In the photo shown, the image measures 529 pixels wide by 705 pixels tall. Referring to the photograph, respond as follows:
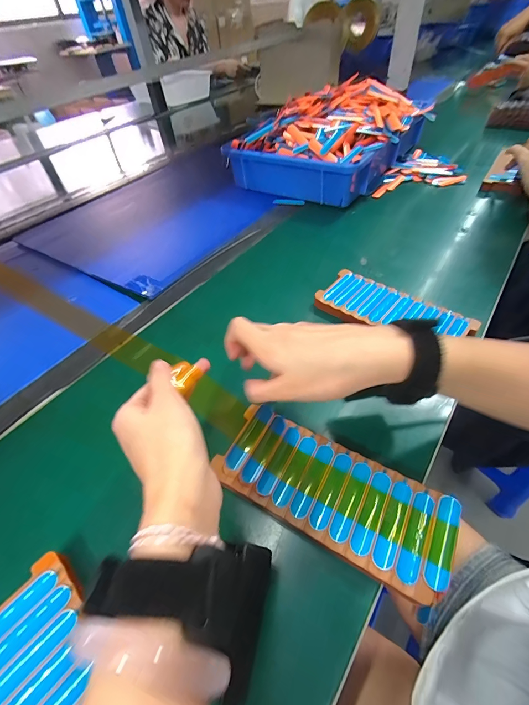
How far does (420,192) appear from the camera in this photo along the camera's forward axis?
612 mm

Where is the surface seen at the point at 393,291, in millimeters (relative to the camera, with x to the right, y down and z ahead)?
(161, -77, 391)

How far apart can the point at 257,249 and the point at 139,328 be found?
0.23 metres

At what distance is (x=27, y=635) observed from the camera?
0.20m

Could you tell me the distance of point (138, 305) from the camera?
0.43 metres

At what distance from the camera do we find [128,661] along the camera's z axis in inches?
4.40

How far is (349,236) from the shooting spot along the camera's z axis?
1.653ft

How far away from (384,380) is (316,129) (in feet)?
1.82

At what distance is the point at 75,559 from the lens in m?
0.24

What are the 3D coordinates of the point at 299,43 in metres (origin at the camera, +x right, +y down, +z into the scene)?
(0.112, -1.006, 1.012)

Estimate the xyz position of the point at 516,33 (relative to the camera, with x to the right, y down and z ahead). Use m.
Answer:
(1.398, -1.772, 1.730)

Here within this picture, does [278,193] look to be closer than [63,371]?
No

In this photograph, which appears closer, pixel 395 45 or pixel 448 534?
pixel 448 534

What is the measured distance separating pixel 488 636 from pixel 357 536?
0.20 m

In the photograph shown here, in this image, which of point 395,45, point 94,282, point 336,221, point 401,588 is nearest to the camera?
point 401,588

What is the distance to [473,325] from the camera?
344 mm

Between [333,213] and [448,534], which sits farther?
[333,213]

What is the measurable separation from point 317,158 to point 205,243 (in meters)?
0.24

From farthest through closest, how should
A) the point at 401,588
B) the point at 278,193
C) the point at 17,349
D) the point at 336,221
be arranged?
the point at 278,193
the point at 336,221
the point at 17,349
the point at 401,588

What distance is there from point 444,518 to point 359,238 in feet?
1.35

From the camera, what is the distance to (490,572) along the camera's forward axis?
366mm

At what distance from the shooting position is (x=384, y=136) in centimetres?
54.9

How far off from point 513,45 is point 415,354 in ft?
8.63
